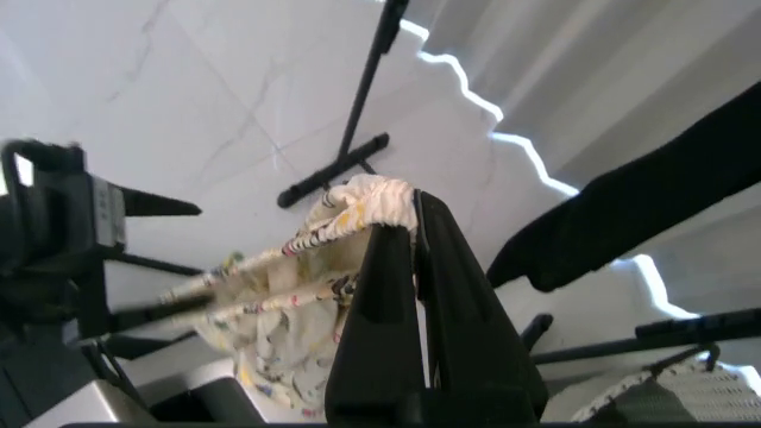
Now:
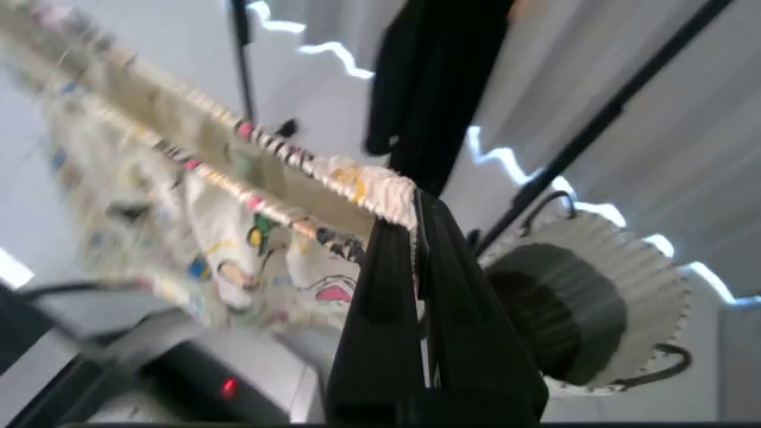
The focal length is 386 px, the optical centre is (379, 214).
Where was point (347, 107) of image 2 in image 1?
[449, 134]
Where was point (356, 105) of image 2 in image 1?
[459, 134]
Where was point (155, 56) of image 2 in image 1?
[267, 22]
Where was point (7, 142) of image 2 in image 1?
[99, 74]
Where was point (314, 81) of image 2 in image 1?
[422, 95]
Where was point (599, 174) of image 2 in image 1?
[711, 296]
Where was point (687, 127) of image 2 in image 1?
out of view
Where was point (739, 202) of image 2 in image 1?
out of view
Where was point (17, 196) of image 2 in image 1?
[91, 135]
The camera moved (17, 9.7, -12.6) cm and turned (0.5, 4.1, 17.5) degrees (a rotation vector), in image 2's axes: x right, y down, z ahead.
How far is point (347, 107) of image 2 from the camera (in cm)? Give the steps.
In image 1: (449, 134)
Lens distortion: small
Without the rotation = (449, 134) rotated by (-0.5, -4.1, -17.5) degrees = (395, 125)
Parallax in x = 395 - 347 = 48 px
Pixels from centre = 395 - 379 = 16 px
Depth = (focal length · move right - pixels from centre · move ahead) / parallax = (386 · 17 - 16 · (-12.6)) / 48 = (6562 - (-201.6)) / 48 = 6763.6 / 48 = 140.9 cm
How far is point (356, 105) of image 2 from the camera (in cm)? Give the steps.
In image 1: (459, 134)
Lens distortion: small
Without the rotation = (459, 134) rotated by (-0.5, -4.1, -17.5) degrees = (404, 122)
Parallax in x = 404 - 356 = 48 px
Pixels from centre = 404 - 379 = 25 px
Depth = (focal length · move right - pixels from centre · move ahead) / parallax = (386 · 17 - 25 · (-12.6)) / 48 = (6562 - (-315)) / 48 = 6877 / 48 = 143.3 cm
